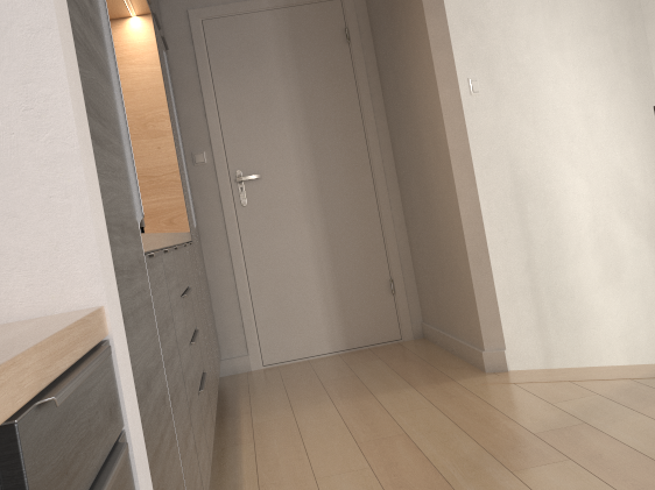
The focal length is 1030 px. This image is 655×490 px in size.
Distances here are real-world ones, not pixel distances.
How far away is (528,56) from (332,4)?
1483 millimetres

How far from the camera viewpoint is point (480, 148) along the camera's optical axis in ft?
15.0

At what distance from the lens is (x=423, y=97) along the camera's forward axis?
16.2 feet

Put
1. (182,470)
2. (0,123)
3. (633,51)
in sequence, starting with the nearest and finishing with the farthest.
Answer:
(0,123) < (182,470) < (633,51)

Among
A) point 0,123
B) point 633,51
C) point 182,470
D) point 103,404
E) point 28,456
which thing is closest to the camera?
point 28,456

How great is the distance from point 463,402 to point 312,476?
0.94 metres

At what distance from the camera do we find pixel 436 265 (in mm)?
5383

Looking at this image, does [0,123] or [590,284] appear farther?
[590,284]

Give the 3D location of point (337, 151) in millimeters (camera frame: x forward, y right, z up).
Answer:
(6069, 59, 550)

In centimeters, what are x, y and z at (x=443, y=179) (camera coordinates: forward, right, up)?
(482, 54, 31)

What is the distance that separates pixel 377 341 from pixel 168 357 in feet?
12.6

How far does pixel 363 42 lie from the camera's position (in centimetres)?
607

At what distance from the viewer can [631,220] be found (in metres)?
5.72

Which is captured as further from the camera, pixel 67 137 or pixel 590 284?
pixel 590 284

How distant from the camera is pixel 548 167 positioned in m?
5.05

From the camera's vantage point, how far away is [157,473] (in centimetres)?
174

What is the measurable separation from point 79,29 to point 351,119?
174 inches

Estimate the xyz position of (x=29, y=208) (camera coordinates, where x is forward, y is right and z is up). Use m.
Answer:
(1.43, -0.41, 0.05)

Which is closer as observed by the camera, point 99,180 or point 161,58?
point 99,180

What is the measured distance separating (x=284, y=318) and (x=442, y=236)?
1.34 metres

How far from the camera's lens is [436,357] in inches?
208

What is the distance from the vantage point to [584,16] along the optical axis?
5.59m

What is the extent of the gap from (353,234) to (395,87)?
0.95 m
